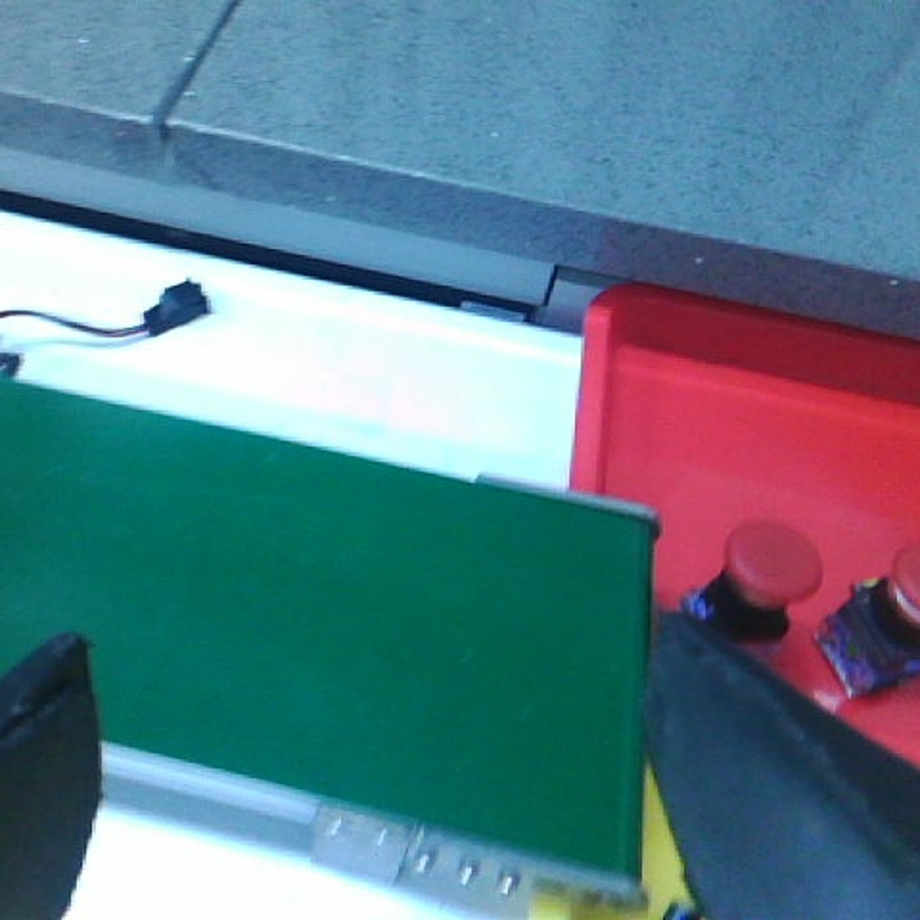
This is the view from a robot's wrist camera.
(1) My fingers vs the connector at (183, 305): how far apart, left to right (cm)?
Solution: The lateral move that lines the hand up with the connector at (183, 305) is 10.8 cm left.
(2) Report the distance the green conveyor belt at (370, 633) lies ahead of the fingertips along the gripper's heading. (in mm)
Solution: Only counting the approach direction, the green conveyor belt at (370, 633) is forward of the fingertip plane by 211 mm.
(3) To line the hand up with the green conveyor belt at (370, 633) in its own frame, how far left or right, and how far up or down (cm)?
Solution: The sideways and vertical offset from the gripper's axis to the green conveyor belt at (370, 633) is 0.1 cm left and 12.4 cm down.
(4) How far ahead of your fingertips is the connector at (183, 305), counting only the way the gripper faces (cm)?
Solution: The gripper's remaining advance to be level with the connector at (183, 305) is 43.1 cm.
